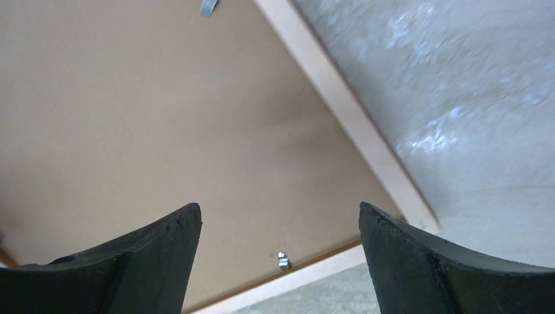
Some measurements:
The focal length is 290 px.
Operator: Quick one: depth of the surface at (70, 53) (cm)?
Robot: 21.5 centimetres.
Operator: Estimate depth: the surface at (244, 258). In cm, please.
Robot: 25.7 centimetres.
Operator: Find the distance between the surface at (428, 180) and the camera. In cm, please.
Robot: 19.0 centimetres.
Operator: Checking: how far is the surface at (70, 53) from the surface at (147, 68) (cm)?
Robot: 6.7 centimetres.
